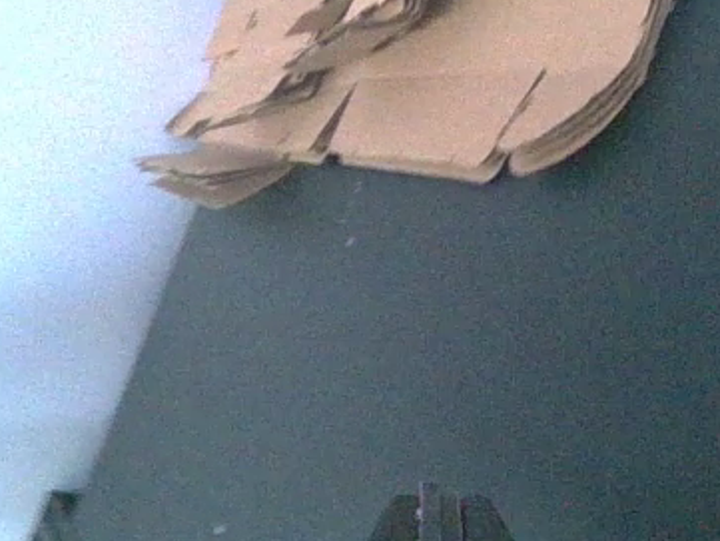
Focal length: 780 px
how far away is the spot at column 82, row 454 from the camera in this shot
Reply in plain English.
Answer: The estimated depth of the spot at column 82, row 454 from the camera is 0.797 metres.
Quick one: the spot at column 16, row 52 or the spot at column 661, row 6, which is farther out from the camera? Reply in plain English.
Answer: Comparing the spot at column 16, row 52 and the spot at column 661, row 6, the more distant object is the spot at column 16, row 52.
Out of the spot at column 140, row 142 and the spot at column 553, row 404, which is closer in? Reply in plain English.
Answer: Measured from the camera, the closer of the spot at column 140, row 142 and the spot at column 553, row 404 is the spot at column 553, row 404.
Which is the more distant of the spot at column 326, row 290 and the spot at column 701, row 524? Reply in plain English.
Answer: Between the spot at column 326, row 290 and the spot at column 701, row 524, the object deeper in the scene is the spot at column 326, row 290.
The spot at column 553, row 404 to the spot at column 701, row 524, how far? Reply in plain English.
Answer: The distance from the spot at column 553, row 404 to the spot at column 701, row 524 is 0.081 metres.
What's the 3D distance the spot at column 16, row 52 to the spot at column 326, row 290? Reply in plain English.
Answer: The spot at column 16, row 52 and the spot at column 326, row 290 are 0.401 metres apart.
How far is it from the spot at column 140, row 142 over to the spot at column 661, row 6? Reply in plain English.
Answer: distance from the spot at column 140, row 142 to the spot at column 661, row 6 is roughly 0.555 metres
